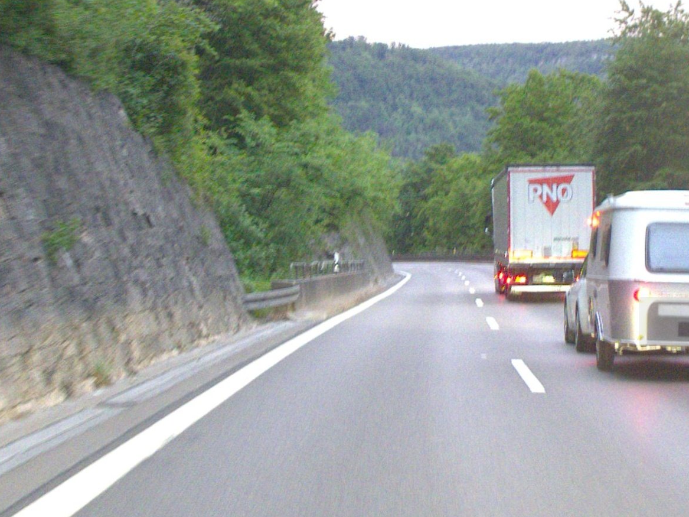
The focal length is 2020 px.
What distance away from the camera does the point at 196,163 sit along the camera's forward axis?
36181 mm

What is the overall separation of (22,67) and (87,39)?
13.8 feet

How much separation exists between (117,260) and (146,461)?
10627 mm

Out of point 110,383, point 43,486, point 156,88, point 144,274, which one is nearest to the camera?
point 43,486

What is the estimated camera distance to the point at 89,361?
2056cm

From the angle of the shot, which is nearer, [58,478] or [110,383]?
[58,478]

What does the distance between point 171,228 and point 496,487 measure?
1813 cm

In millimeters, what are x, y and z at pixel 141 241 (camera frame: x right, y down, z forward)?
(-2707, -218, 27055)

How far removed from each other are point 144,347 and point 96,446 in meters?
8.94

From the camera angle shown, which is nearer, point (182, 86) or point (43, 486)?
point (43, 486)

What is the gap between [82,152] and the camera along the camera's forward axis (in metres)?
25.0

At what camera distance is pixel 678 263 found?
22.7m

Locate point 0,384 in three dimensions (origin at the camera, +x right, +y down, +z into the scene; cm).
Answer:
(-281, 102, 1658)

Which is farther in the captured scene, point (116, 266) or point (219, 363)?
point (219, 363)

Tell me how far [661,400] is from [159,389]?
5.30 m

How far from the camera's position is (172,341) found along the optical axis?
26493mm

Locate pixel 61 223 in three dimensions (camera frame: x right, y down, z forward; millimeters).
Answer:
(-3058, -370, 21857)

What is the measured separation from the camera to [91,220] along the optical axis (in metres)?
24.0

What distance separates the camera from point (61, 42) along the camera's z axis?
25.9m

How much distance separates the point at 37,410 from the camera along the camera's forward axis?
17495mm

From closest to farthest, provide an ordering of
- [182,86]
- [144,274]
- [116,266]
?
[116,266] < [144,274] < [182,86]

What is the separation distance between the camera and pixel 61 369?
1912cm

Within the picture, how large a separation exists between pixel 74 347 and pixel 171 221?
1065 centimetres
